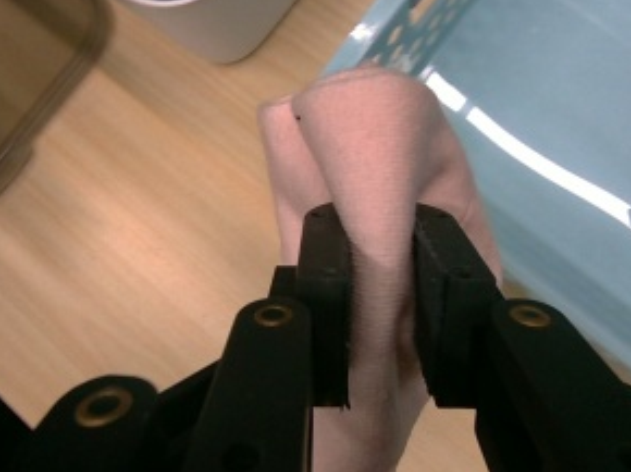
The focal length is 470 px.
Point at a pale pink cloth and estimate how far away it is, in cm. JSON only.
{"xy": [362, 144], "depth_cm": 9.2}
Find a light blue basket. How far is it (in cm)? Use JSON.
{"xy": [605, 59], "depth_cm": 25.9}
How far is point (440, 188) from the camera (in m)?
0.115
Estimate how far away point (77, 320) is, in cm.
27.4
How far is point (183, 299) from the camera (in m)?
0.269
